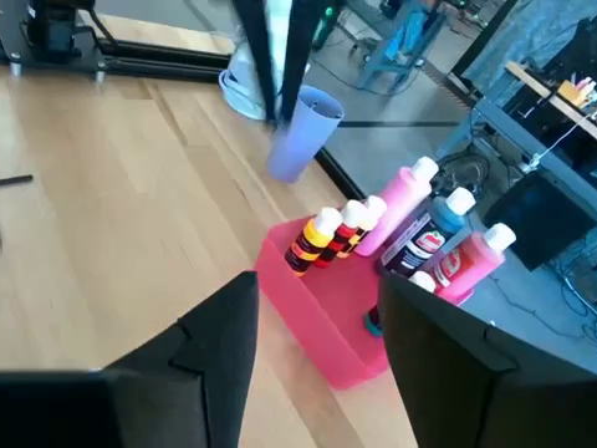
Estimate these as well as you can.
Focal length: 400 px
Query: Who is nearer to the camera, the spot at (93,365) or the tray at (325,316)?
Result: The spot at (93,365), by the look of it.
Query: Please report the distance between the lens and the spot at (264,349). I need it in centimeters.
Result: Somewhere near 41.7 centimeters.
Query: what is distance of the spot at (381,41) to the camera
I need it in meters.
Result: It's about 3.372 meters away.
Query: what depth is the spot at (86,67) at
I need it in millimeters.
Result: Somewhere near 557 millimeters.
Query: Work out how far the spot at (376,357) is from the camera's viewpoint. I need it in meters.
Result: 0.477 meters from the camera.
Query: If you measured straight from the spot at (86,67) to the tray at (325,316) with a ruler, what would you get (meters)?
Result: Straight line: 0.479 meters.
